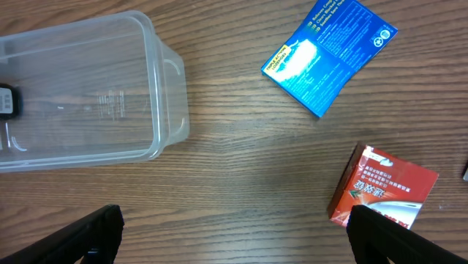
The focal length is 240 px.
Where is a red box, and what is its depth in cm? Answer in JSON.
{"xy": [384, 194], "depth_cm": 22.9}
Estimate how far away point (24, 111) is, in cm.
35.4
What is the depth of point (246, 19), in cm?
28.4
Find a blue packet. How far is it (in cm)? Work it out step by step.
Location: (330, 50)
Edge pixels: (300, 26), (355, 73)
Apparent size = √((355 - 300)² + (73 - 26)²) = 72 px
True size ≈ 7.3 cm
Distance = focal length × true size / apparent size = 240 × 7.3 / 72 = 24.3 cm
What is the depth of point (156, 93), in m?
0.203
